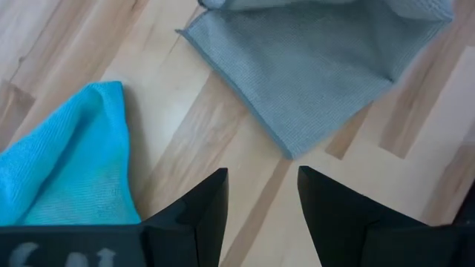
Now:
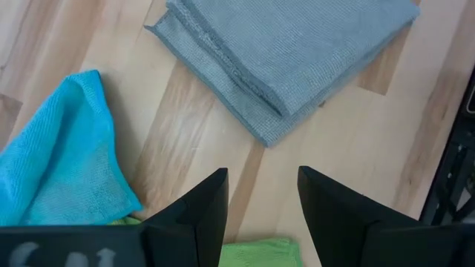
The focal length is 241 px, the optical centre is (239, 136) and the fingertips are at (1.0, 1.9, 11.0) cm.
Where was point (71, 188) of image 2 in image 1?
[75, 200]
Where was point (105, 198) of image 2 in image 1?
[109, 218]
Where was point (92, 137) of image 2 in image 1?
[104, 150]
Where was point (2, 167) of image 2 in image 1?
[4, 168]
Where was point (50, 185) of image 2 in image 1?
[53, 194]
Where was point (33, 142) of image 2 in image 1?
[42, 148]
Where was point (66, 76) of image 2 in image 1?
[87, 84]
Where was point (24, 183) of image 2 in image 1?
[26, 189]
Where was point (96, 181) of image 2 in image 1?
[103, 199]
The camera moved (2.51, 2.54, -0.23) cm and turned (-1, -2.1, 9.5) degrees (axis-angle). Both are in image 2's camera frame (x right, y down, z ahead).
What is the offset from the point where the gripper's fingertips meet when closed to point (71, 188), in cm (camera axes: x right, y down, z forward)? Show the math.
In image 1: (75, 200)
Lens distortion: small
With the camera's turn undone = (75, 200) rotated by (1, 2.1, -9.5) degrees = (100, 219)
Parallax in y = 219 − 188 = 31 px
Pixels from centre = 219 − 136 = 83 px
Depth = (focal length × move down − pixels from centre × move ahead) / parallax = (241 × 2.54 − 83 × (-0.23)) / 31 = (612.14 − (-19.09)) / 31 = 631.23 / 31 = 20.4 cm
Right of the camera ≈ -14.4 cm
Down from the camera ≈ 4.5 cm
Offset = (right, down, depth) − fingertips = (-14.4, 4.5, 20.4) − (1.0, 1.9, 11.0) = (-15.4, 2.6, 9.4) cm
Would closing now pinch that exact spot? no
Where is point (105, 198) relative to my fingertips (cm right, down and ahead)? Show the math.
In image 1: (109, 218)
Lens distortion: small
With the camera's turn undone = (109, 218) rotated by (1, 2.1, -9.5) degrees = (135, 231)
Parallax in y = 231 − 198 = 33 px
Pixels from centre = 231 − 136 = 95 px
Depth = (focal length × move down − pixels from centre × move ahead) / parallax = (241 × 2.54 − 95 × (-0.23)) / 33 = (612.14 − (-21.85)) / 33 = 633.99 / 33 = 19.2 cm
Right of the camera = (x − centre x) × depth / focal length = (105 − 239) × 19.2 / 241 = -10.7 cm
Down from the camera = (y − centre y) × depth / focal length = (198 − 136) × 19.2 / 241 = 4.9 cm
Offset = (right, down, depth) − fingertips = (-10.7, 4.9, 19.2) − (1.0, 1.9, 11.0) = (-11.7, 3.0, 8.2) cm
Would closing now pinch that exact spot? no
